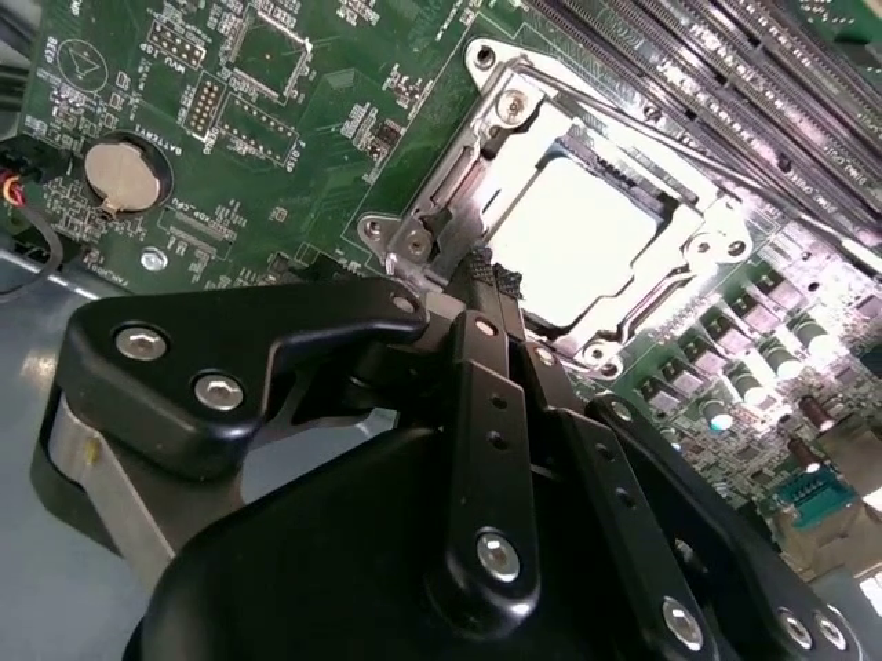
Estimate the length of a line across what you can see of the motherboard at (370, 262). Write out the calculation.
Actual size ≈ 24.0 cm
Edges: (77, 262), (852, 262)
Apparent size = 852 − 77 = 775 px
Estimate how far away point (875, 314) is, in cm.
17.6
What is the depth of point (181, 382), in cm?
7.0
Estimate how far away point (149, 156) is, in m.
0.147
